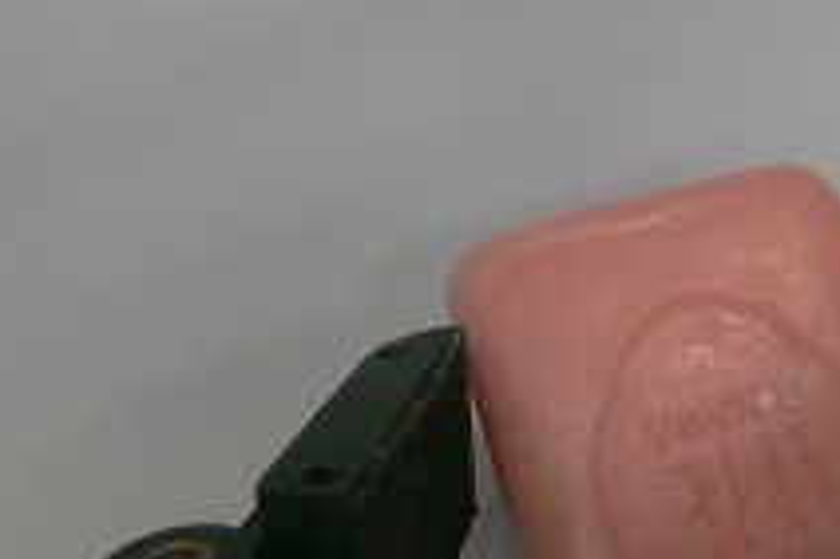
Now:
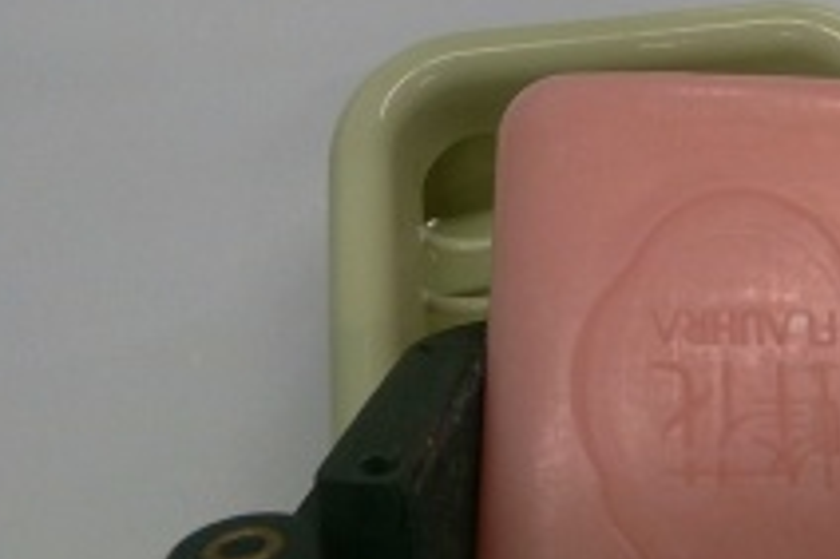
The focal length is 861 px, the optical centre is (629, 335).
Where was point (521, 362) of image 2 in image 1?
moved
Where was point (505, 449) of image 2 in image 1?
moved
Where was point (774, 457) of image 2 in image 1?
moved
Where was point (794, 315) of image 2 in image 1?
moved
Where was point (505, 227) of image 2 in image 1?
moved
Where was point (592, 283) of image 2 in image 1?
moved
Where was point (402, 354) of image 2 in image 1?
on the gripper
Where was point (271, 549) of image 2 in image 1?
on the gripper
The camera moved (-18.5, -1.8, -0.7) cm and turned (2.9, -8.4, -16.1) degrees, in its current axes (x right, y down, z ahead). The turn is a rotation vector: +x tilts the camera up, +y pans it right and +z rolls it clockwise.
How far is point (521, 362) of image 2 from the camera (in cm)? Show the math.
Same point in image 1: it moved, so can't triangulate
Depth by eye ≈ 8.2 cm
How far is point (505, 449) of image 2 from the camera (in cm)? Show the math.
Same point in image 1: it moved, so can't triangulate
Depth by eye ≈ 8.1 cm
